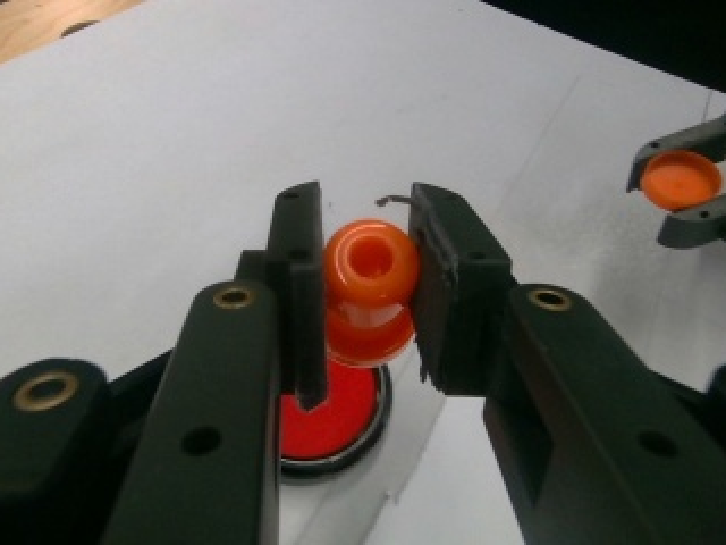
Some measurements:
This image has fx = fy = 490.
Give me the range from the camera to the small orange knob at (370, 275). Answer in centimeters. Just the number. 10.2
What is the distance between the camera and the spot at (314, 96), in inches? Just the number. 12.4
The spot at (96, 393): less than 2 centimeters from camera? no
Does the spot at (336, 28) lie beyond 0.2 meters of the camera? yes
